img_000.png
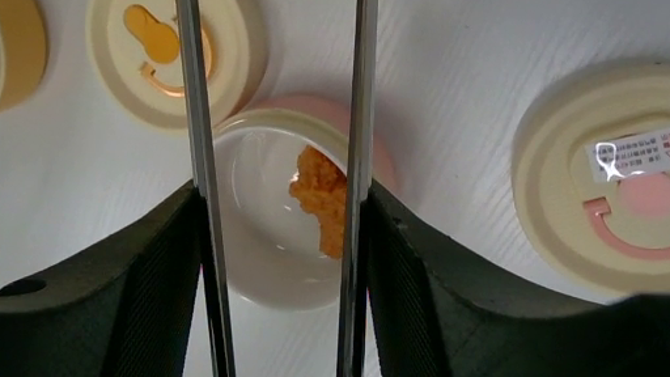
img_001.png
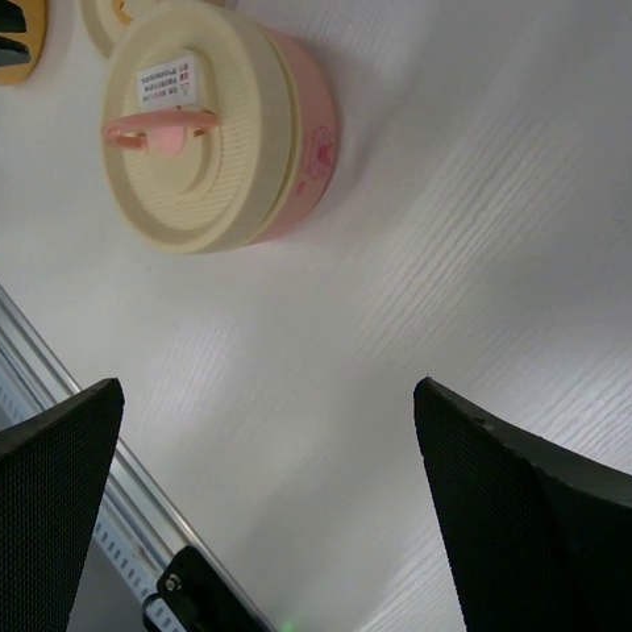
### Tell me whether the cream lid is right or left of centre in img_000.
right

